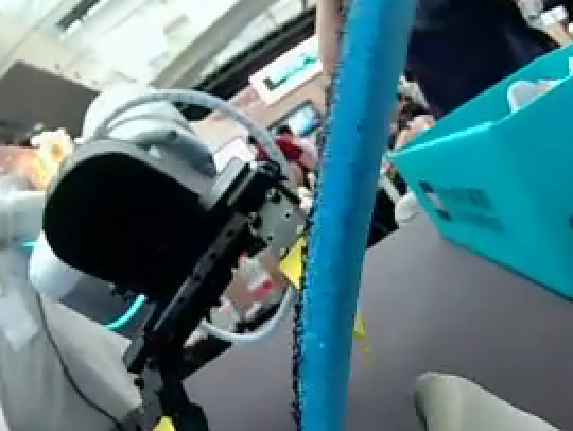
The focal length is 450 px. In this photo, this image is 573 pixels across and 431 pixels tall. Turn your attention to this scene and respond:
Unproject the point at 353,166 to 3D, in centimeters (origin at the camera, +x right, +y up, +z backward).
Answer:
(0.9, 0.7, -6.2)

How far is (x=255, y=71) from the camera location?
702.0cm

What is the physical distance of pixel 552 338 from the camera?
0.253 m

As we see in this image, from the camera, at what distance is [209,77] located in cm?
716.4

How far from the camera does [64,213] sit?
0.212m

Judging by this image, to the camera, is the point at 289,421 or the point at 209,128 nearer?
the point at 289,421

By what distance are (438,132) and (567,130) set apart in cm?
36.7

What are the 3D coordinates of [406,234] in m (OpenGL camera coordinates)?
(0.212, -0.031, -0.774)

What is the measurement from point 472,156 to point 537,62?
15.86 inches

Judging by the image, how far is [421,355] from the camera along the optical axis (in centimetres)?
35.9

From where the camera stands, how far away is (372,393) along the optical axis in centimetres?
35.6

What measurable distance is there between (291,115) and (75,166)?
6813 millimetres

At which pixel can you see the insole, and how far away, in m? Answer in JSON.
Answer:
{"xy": [353, 196], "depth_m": 0.062}

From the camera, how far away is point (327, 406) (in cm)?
6.9

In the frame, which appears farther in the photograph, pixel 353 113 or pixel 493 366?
pixel 493 366

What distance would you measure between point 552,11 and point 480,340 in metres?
5.479

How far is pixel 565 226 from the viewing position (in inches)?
10.04

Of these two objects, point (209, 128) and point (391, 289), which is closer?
point (391, 289)
